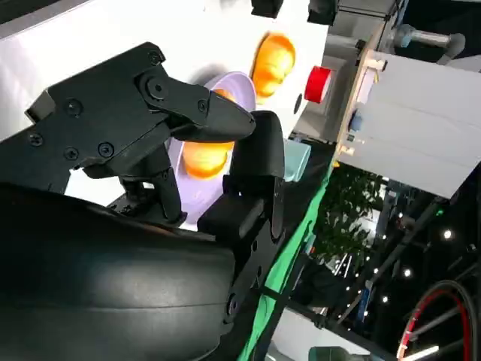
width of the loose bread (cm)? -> 5.8
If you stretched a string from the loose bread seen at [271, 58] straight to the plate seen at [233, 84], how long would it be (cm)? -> 9.8
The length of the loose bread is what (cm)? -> 9.7
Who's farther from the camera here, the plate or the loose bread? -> loose bread
